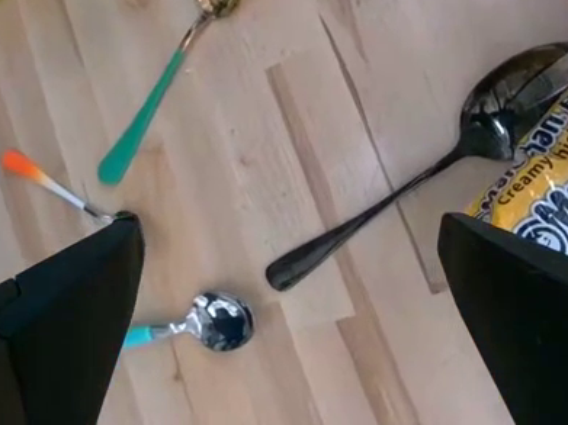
**If you swept your gaze across the photo from one side edge to the other, which edge, right or left, should you start from to reach the dark spoon at x=435, y=171 as early as possible?
A. left
B. right**
B

**If a rail moved the gripper sideways until it reached the dark spoon at x=435, y=171, would it carry the gripper left or right in the camera image?
A. right
B. left**
A

